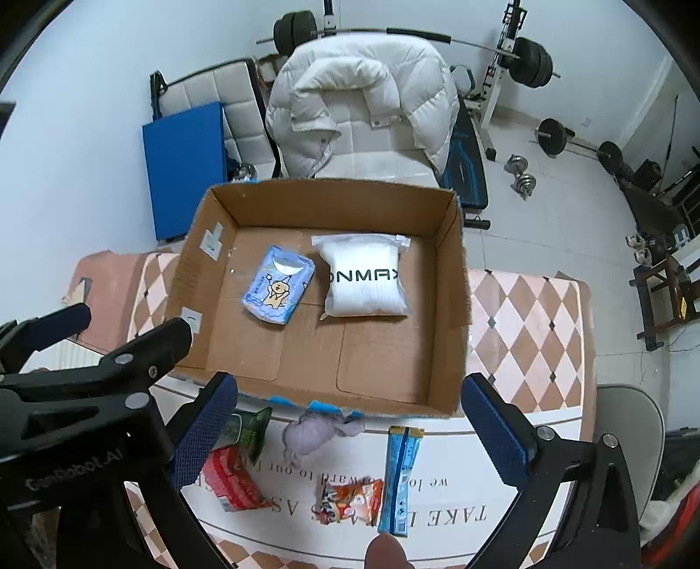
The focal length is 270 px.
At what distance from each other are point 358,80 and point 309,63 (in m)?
0.141

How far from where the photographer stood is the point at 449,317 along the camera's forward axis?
0.279m

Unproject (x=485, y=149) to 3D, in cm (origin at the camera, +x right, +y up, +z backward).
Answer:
(84.6, 90.3, -135.1)

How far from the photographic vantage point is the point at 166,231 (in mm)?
723

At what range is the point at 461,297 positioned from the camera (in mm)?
253

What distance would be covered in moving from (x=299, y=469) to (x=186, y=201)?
0.796 m

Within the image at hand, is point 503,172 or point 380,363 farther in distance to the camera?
point 503,172

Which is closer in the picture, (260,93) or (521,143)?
(260,93)

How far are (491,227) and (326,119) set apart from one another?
0.943m

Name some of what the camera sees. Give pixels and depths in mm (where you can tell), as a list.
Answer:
- long blue packet (400, 477): 275 mm
- white bagged pack (365, 276)
- open cardboard box (451, 307): 279 mm
- orange packet (350, 499): 270 mm
- blue tissue pack (279, 285): 328 mm
- red packet (232, 479)

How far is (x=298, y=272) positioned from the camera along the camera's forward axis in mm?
334

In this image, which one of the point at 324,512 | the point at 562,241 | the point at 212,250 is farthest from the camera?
the point at 562,241

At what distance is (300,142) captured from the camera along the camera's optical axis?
739 mm

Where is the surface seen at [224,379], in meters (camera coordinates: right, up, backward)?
(-0.049, -0.033, -0.096)

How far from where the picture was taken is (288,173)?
33.93 inches

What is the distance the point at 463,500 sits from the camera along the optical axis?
0.257 meters

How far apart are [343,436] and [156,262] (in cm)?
42.4

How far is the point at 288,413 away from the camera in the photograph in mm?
312
